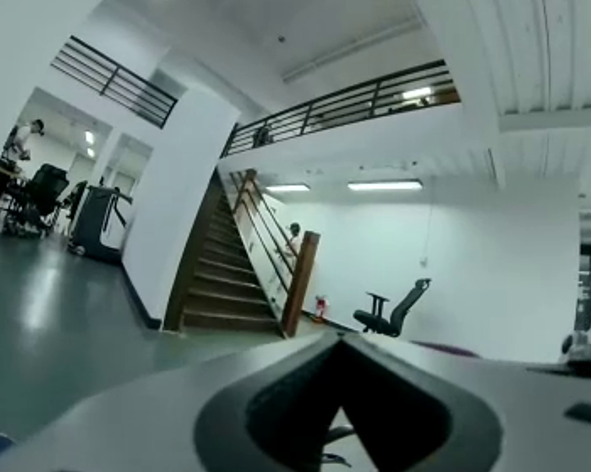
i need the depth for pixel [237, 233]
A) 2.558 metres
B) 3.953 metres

B

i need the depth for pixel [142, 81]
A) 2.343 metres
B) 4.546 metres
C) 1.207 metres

B

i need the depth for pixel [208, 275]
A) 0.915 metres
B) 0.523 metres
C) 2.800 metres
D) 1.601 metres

C

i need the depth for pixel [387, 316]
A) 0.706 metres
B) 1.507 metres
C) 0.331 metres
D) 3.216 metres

D

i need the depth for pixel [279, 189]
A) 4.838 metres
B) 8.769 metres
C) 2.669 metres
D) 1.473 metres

A

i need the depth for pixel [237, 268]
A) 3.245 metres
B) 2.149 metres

A

